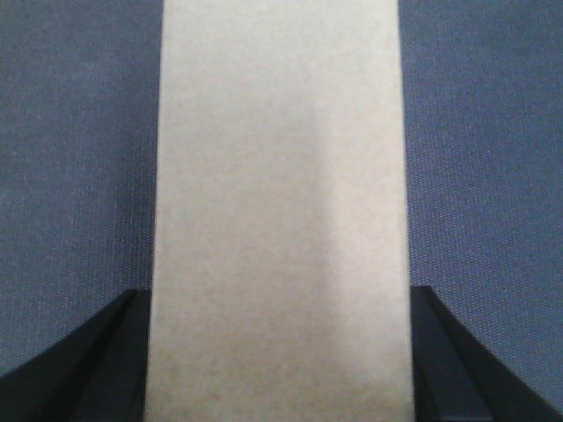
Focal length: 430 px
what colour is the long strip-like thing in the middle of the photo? it's a pale beige or greyish cream.
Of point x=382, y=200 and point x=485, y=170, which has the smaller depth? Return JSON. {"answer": "point x=382, y=200"}
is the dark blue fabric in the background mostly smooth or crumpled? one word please smooth
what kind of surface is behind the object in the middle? a woven, cloth-like surface
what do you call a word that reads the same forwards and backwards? it's called a palindrome, like 'level'.
